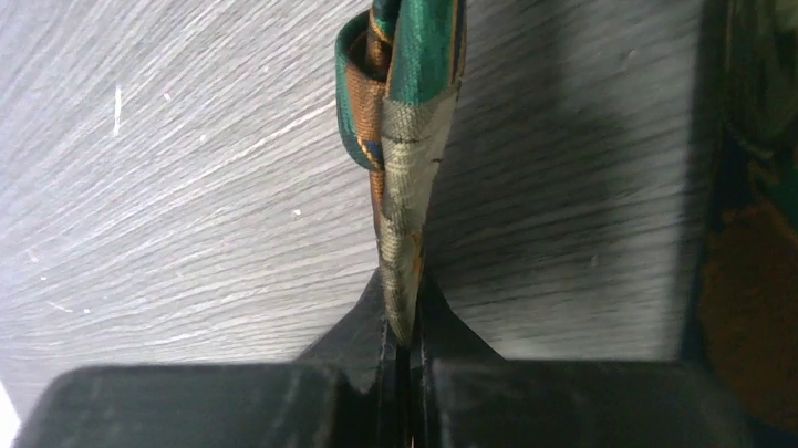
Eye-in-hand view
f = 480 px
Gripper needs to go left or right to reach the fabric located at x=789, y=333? right
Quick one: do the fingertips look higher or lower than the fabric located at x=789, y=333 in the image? higher
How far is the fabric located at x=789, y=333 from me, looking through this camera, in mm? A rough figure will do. 99
